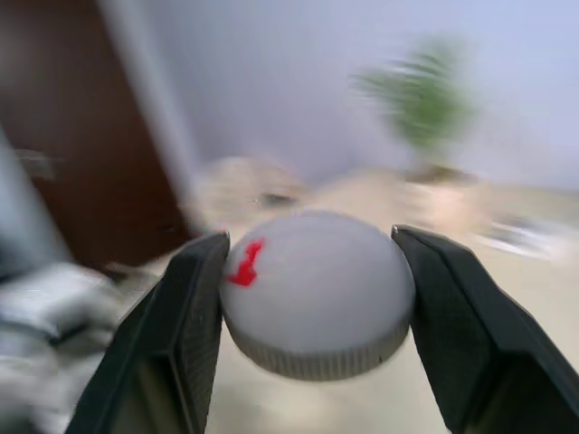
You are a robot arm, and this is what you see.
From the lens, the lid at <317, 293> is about 8 cm away.
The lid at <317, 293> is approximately 4 cm in width.
